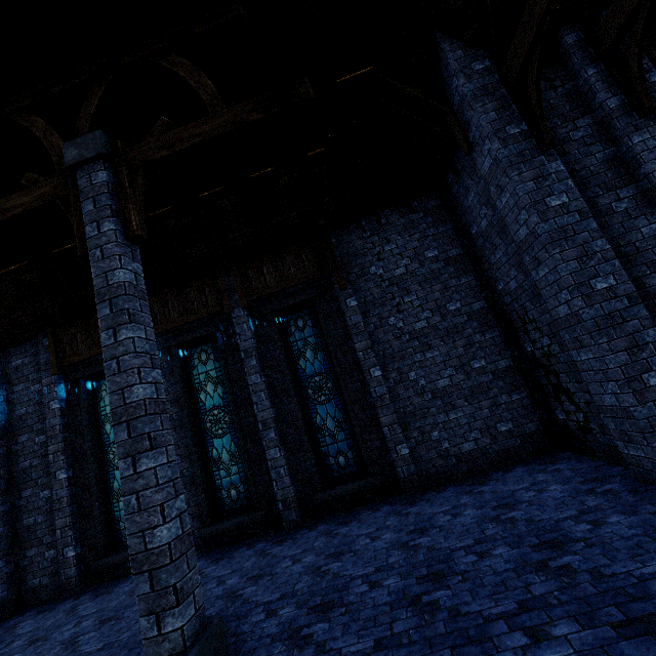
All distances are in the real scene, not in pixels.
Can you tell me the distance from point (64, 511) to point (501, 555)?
1048 cm

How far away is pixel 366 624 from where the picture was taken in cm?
371

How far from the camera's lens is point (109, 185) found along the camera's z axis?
4.80 m

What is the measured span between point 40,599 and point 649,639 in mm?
12348

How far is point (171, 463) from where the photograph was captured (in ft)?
13.4

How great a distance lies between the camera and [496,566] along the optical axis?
4.00 meters

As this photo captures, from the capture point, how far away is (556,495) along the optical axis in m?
5.32

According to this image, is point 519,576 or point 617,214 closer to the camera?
point 519,576

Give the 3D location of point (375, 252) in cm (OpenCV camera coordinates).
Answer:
(131, -207, 903)

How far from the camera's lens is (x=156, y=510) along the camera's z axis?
369 cm

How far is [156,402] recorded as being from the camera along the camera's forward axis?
13.8 feet

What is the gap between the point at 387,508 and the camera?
23.6 feet

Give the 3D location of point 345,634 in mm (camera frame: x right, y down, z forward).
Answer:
(200, 3415, 3648)

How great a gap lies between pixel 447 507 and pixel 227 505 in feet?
18.5

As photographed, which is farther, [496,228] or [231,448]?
[231,448]

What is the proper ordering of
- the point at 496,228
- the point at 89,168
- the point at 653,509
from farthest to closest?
1. the point at 496,228
2. the point at 89,168
3. the point at 653,509

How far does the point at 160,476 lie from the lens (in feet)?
12.6

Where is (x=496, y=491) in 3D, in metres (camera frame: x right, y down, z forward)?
(3.21, 3.12, 6.25)

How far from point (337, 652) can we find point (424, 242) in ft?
27.2

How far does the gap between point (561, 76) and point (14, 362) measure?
1543 centimetres

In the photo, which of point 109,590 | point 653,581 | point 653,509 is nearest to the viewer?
point 653,581

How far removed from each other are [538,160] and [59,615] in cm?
1309
